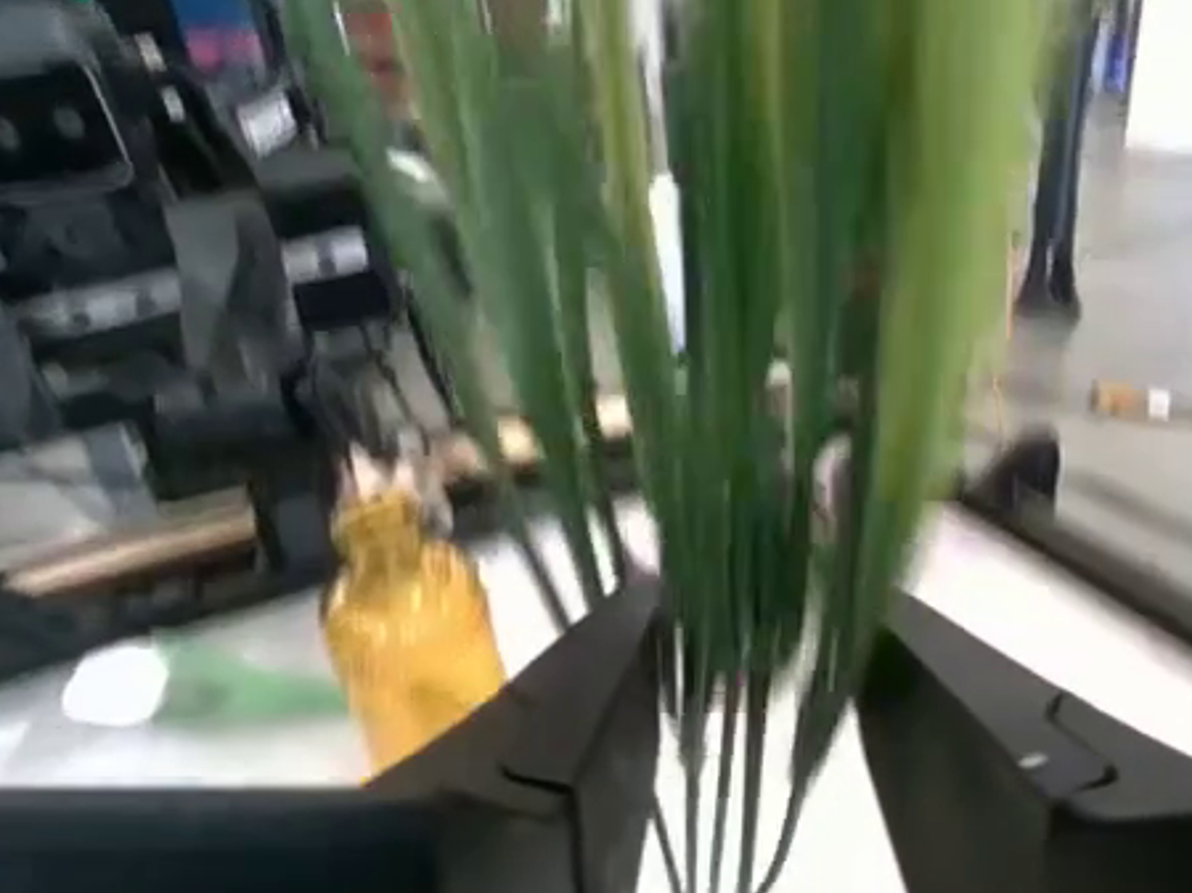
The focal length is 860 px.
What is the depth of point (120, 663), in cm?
46.7
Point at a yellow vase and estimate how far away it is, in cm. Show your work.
Position in the image: (411, 639)
Edges: (329, 651), (482, 593)
Apparent size = √((482 − 329)² + (651 − 593)²) = 164 px
True size ≈ 6.2 cm
Depth = focal length × true size ÷ apparent size = 860 × 6.2 ÷ 164 = 32.5 cm
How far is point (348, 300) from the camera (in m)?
0.319
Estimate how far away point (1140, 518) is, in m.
2.045
